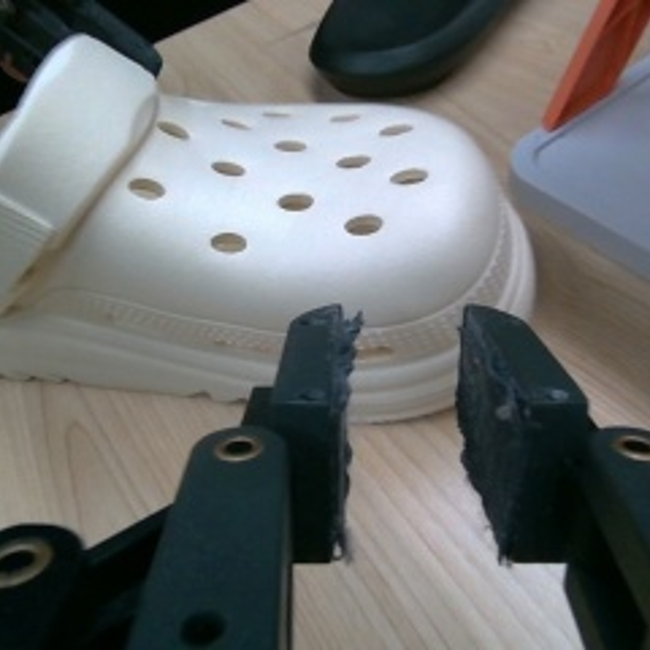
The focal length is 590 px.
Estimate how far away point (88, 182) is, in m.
0.15
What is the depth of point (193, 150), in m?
0.17
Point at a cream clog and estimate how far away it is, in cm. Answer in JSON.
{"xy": [104, 250], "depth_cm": 16.1}
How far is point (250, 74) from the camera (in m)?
0.34
